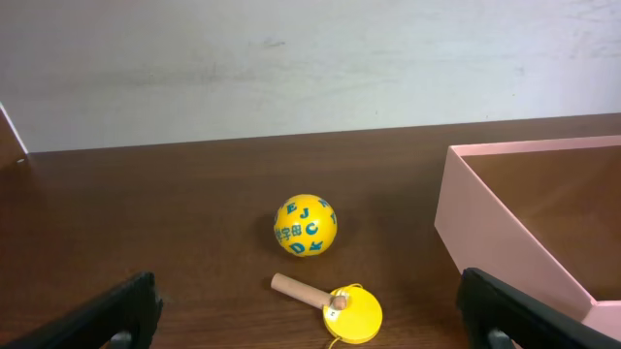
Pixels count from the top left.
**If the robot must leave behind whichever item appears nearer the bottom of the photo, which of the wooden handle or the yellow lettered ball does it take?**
the yellow lettered ball

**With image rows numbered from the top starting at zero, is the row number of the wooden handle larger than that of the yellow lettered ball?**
yes

